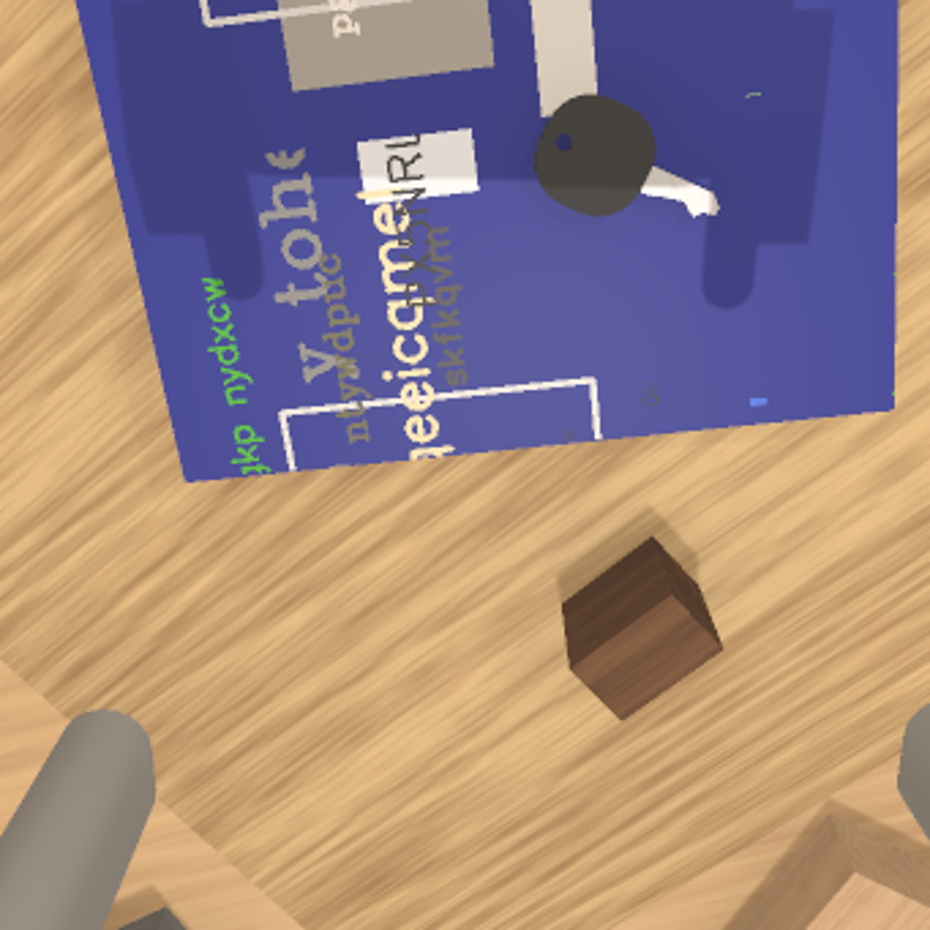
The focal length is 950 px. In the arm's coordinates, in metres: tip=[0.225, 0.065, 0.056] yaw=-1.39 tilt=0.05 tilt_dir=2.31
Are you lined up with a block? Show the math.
Block: pixel (639, 628)
Going straight down, the gripper lands at: (511, 429)
Offset right in the picture ≈ 0.032 m
Offset up in the picture ≈ -0.046 m
Picture right, in the arm's axes = (cos(yaw), sin(yaw)) = (cos(-1.39), sin(-1.39)) = (0.180, -0.984)
Picture up, in the arm's axes = (-sin(yaw), cos(yaw)) = (0.984, 0.180)
Move = offset right × picture right + offset up × picture up = 0.032 × (0.180, -0.984) + (-0.046) × (0.984, 0.180) = (-0.040, -0.040) m
Target = tip + move = (0.225, 0.065) + (-0.040, -0.040) = (0.185, 0.025) m
Length of the move = √((-0.040)² + (-0.040)²) = 0.057 m
Lined up (within 0.02 m)? 0.057 ≥ 0.02, so no
